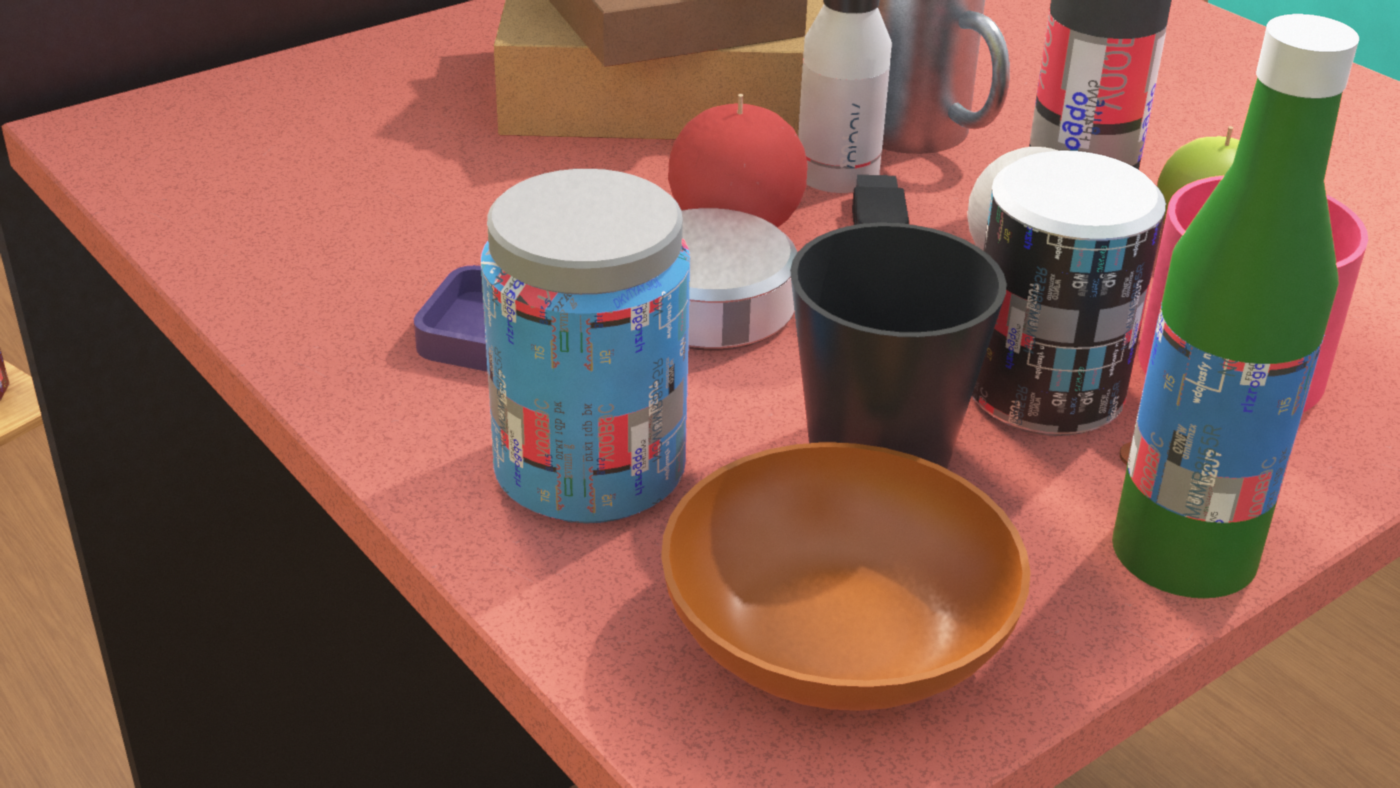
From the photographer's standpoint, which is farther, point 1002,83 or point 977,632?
point 1002,83

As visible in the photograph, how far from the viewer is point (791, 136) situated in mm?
886

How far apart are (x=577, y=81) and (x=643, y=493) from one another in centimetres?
35.2

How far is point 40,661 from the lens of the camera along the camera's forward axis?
6.013 ft

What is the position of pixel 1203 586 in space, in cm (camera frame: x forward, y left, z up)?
(68.7, -20.2, -7.7)

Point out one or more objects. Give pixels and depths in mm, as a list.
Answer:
- bottle (1239, 331): 618 mm
- mug (939, 73): 969 mm

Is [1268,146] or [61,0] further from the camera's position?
[61,0]

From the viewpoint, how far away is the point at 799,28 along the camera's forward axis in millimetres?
983

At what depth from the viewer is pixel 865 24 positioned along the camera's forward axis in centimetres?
90.8

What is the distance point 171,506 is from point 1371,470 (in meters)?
0.829

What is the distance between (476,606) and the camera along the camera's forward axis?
26.69 inches

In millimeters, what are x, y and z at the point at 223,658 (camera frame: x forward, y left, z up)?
(1336, 372, -206)

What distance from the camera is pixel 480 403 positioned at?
2.587ft

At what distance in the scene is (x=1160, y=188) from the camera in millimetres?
904

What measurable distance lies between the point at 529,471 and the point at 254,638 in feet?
2.354

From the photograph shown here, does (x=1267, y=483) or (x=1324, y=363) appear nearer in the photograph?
(x=1267, y=483)

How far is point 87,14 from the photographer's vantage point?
1021 millimetres

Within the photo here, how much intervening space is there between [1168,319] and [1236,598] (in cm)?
12.8
